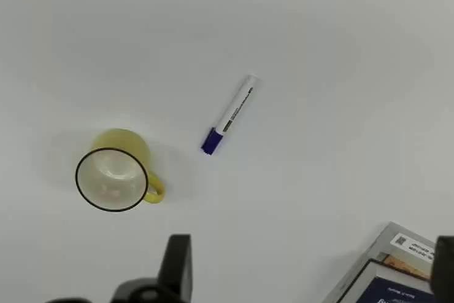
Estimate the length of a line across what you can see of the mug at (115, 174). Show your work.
Physical size ≈ 11.1 cm
Edges: (100, 134), (129, 209)
Size in the image = √((129 - 100)² + (209 - 134)²) = 80 px
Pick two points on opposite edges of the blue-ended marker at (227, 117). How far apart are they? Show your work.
Physical size ≈ 13.2 cm
Edges: (204, 152), (255, 77)
Size in the image = √((255 - 204)² + (152 - 77)²) = 91 px
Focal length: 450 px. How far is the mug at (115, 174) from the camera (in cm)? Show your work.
Depth = focal length · physical size / size in the image = 450 · 11.1 / 80 = 62.4 cm
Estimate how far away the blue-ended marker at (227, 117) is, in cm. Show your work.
Depth = focal length · physical size / size in the image = 450 · 13.2 / 91 = 65.3 cm
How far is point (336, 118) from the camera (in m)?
0.674
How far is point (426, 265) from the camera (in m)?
0.816
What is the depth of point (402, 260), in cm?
80.7
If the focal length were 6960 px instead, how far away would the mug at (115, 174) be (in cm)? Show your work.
Depth = focal length · physical size / size in the image = 6960 · 11.1 / 80 = 965.7 cm
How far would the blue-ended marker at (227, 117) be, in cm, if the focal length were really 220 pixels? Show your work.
Depth = focal length · physical size / size in the image = 220 · 13.2 / 91 = 31.9 cm
